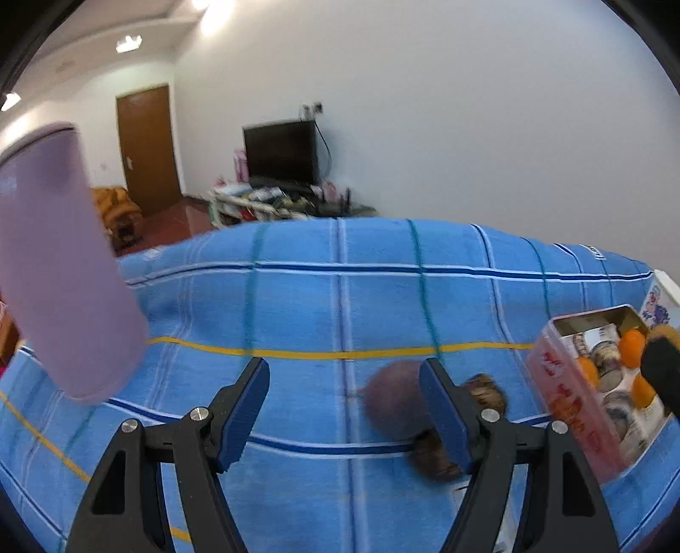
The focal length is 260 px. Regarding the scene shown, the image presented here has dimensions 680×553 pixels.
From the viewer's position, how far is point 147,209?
3049mm

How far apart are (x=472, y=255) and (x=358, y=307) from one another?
13.1 cm

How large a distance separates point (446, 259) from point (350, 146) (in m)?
1.426

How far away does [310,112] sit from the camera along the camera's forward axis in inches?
55.16

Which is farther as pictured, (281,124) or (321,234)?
(281,124)

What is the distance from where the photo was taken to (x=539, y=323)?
22.0 centimetres

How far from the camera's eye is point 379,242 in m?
0.249

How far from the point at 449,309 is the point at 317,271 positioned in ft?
0.415

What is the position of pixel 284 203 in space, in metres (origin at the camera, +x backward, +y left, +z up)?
(-1.526, 0.362, 0.554)

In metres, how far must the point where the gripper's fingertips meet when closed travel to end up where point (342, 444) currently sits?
0.063

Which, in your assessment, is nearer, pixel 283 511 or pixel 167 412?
pixel 283 511

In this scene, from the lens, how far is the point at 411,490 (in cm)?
11.8

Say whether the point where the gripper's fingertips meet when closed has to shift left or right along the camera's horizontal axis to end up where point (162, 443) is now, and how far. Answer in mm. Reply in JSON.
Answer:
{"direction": "left", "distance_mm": 57}

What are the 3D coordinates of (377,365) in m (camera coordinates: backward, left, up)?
(-0.197, -0.027, -0.055)

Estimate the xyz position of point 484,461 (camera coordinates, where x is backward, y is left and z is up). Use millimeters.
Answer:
(-54, -40, -47)

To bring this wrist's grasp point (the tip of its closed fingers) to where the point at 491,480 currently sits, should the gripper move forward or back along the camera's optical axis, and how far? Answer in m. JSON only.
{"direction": "back", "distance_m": 0.084}

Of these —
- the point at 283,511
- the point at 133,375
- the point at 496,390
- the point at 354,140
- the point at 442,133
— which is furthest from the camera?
the point at 354,140

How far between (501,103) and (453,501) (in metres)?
1.319

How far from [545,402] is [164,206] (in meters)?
4.572

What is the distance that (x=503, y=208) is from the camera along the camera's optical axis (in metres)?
1.017

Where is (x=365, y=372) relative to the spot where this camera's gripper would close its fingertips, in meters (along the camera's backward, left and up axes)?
(-0.061, -0.018, -0.025)

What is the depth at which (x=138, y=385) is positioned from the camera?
0.542 feet

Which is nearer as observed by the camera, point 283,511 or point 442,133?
point 283,511

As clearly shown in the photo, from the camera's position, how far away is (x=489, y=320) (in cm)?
22.5

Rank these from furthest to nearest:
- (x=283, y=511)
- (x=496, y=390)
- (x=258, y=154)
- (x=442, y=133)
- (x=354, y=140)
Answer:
(x=258, y=154) → (x=354, y=140) → (x=442, y=133) → (x=496, y=390) → (x=283, y=511)

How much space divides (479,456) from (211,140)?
3258 millimetres

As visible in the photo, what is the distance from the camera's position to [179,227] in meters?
2.600
